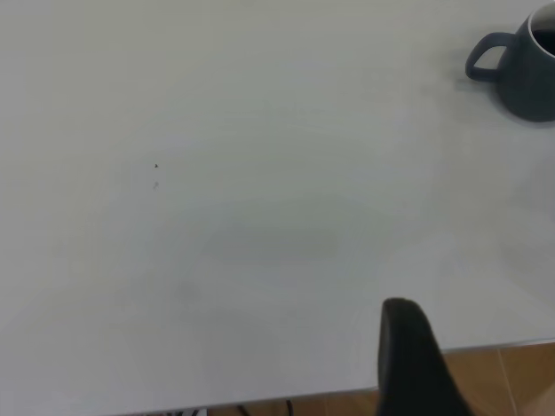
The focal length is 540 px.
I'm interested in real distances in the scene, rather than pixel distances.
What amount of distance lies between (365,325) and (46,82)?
0.424m

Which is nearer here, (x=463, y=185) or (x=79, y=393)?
(x=79, y=393)

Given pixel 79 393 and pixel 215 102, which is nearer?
pixel 79 393

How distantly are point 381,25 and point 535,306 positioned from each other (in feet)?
1.120

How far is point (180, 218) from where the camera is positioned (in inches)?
20.45

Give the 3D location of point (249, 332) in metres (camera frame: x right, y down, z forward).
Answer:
(-0.024, 0.107, 0.469)

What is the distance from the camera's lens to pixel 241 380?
1.483 feet

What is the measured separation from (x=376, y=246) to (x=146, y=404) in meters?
0.239

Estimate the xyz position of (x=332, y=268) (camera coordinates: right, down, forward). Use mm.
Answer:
(50, 55, 490)

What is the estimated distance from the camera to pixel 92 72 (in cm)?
60.2

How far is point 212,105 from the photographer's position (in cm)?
57.6

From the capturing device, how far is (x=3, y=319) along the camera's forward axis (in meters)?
0.484

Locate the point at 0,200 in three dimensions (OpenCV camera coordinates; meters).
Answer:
(-0.268, -0.008, 0.537)

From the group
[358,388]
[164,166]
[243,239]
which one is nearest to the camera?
[358,388]

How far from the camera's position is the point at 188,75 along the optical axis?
59.5 cm

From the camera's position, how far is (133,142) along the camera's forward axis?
1.838 feet

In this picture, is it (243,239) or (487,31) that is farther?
(487,31)

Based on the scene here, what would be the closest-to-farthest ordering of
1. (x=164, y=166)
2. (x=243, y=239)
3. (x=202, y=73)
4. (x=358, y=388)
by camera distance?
(x=358, y=388) → (x=243, y=239) → (x=164, y=166) → (x=202, y=73)

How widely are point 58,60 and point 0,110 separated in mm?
82

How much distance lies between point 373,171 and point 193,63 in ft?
0.769

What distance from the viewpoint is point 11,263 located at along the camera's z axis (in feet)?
1.662

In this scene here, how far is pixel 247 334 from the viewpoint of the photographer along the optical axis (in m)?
0.468

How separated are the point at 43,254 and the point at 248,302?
19.6cm
